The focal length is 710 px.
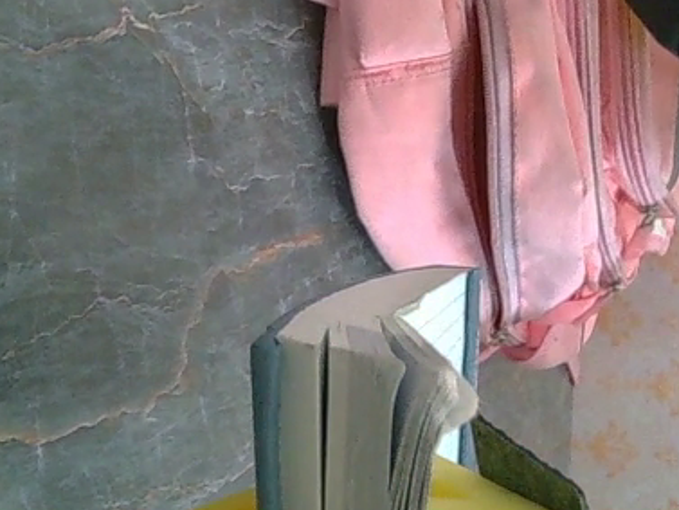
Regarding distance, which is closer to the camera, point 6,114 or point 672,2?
point 6,114

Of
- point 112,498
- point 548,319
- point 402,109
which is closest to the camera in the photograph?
point 112,498

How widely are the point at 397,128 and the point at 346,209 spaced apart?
56 mm

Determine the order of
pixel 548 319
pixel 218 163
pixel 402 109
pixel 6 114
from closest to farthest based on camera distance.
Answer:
1. pixel 6 114
2. pixel 218 163
3. pixel 402 109
4. pixel 548 319

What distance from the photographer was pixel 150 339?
0.235 meters

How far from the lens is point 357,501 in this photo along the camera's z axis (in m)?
0.058

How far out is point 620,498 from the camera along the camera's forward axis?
752 millimetres

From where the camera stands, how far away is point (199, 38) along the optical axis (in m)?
0.253

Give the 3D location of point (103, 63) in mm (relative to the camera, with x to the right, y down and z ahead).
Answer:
(-73, -59, 216)

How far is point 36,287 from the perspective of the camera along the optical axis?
198mm

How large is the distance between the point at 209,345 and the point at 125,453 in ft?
0.166

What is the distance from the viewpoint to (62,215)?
0.204m

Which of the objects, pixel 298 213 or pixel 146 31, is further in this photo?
pixel 298 213

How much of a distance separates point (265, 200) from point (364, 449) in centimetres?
23.7

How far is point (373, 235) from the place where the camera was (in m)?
0.337

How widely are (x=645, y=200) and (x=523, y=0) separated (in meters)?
0.131

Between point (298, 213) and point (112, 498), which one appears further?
point (298, 213)

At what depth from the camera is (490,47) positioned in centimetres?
28.2

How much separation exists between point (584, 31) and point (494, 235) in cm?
9.8

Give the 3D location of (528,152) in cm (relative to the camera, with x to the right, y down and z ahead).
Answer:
(7.8, -4.3, 29.3)

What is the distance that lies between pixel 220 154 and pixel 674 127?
225 millimetres

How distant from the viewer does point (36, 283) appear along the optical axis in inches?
7.78

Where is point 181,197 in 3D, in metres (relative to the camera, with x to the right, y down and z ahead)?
(-0.055, -0.020, 0.247)
